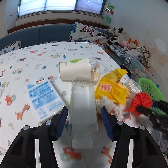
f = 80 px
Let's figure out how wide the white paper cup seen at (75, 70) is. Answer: I'd estimate 5.8 cm.
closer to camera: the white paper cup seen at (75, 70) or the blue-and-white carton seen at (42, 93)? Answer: The blue-and-white carton is nearer the lens.
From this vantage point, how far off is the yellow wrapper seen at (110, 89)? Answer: Close to 19.9 cm.
